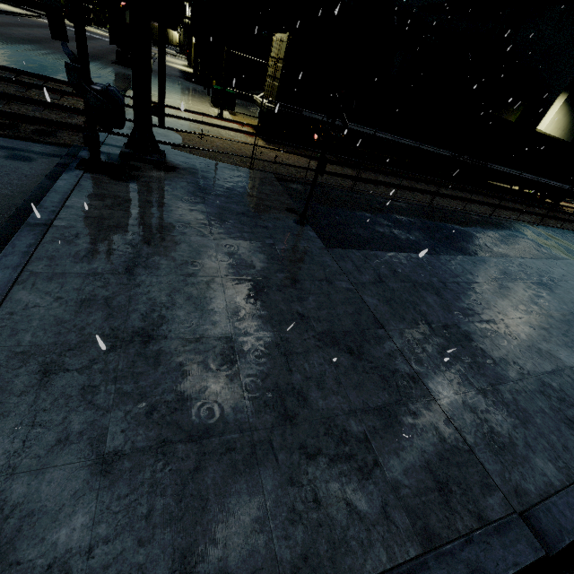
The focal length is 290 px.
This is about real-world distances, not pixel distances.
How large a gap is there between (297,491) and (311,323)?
222cm

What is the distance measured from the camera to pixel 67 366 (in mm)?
2869

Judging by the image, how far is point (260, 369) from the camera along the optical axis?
3441mm

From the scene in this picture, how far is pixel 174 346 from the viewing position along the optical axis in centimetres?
338

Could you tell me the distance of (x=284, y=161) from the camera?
11.4 m

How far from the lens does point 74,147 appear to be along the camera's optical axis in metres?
7.72

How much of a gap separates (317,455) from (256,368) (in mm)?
1137

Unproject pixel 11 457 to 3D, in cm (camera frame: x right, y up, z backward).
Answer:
(-212, -131, -221)

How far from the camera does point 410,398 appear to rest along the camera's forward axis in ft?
12.1

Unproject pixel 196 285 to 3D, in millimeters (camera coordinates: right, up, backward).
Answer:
(-1361, 20, -4332)

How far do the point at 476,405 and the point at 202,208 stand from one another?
6139mm

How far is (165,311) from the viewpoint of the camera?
377cm

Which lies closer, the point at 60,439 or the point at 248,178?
the point at 60,439

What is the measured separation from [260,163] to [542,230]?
1586cm

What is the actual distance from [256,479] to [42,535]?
4.93 feet

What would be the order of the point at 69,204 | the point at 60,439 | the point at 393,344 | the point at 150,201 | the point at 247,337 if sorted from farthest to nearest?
the point at 150,201 → the point at 69,204 → the point at 393,344 → the point at 247,337 → the point at 60,439

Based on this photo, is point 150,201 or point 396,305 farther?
point 150,201

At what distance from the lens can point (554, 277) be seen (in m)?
9.12

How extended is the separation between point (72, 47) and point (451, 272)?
35345 mm

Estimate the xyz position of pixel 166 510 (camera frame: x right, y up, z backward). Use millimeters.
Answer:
(-925, -1716, -2201)

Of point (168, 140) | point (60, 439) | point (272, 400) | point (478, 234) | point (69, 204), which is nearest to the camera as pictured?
point (60, 439)

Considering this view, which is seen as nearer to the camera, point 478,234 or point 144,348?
point 144,348

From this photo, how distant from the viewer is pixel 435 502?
2.77m
